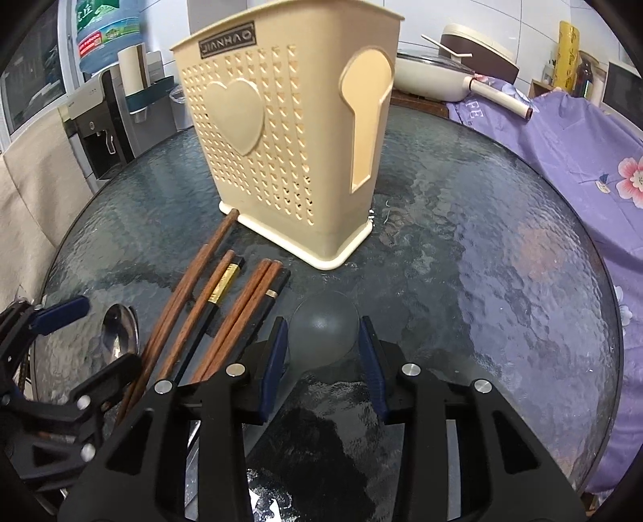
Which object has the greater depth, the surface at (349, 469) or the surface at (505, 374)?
the surface at (505, 374)
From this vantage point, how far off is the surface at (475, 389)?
6.2 centimetres
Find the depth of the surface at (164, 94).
55.9 centimetres
